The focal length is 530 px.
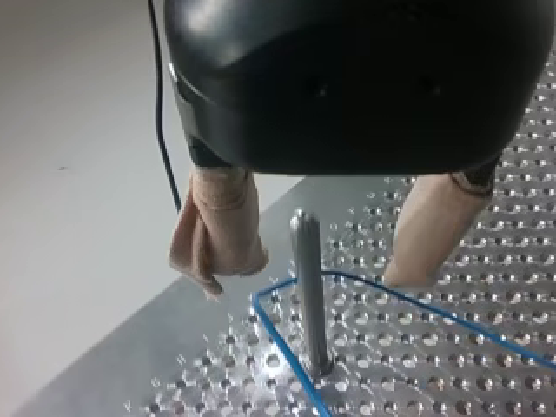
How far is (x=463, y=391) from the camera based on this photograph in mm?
309

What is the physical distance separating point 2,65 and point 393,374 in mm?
1702

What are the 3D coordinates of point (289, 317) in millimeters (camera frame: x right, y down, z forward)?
(7, 72, 348)

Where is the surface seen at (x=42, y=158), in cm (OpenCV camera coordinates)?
(-61.3, -12.8, 141.4)

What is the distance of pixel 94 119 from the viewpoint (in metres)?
1.484

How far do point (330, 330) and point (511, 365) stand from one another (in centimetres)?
11.2

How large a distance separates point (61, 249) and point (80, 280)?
0.340 ft

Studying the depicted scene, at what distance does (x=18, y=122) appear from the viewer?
1.502m

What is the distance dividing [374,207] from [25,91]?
4.816ft

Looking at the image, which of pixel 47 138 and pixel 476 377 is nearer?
pixel 476 377

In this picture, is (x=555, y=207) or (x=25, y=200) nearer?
(x=555, y=207)

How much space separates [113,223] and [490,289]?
107.0 cm

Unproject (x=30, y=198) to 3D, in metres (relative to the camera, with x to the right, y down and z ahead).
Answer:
(-0.612, -0.023, 1.340)

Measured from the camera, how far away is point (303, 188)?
0.409 metres

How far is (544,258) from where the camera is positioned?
14.04 inches

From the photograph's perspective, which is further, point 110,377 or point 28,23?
point 28,23

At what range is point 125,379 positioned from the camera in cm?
33.5

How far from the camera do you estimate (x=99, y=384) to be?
0.335 metres

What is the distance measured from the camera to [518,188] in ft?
1.276

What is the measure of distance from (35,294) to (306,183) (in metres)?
0.973

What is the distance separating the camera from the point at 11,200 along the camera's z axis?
134.3cm

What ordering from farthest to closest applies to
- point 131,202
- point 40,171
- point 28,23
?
point 28,23, point 40,171, point 131,202

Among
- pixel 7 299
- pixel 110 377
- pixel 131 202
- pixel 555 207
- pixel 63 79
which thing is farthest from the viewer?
pixel 63 79
